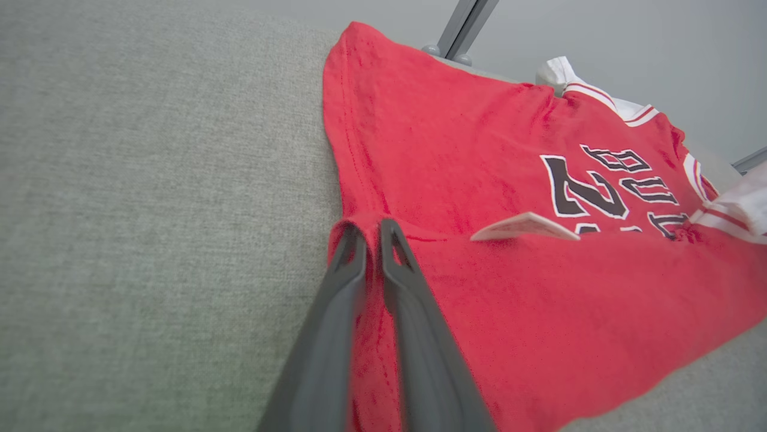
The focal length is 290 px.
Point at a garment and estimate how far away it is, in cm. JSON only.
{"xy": [582, 315], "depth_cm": 13.5}
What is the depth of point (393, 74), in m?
0.202
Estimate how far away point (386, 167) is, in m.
0.154
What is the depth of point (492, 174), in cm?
17.9
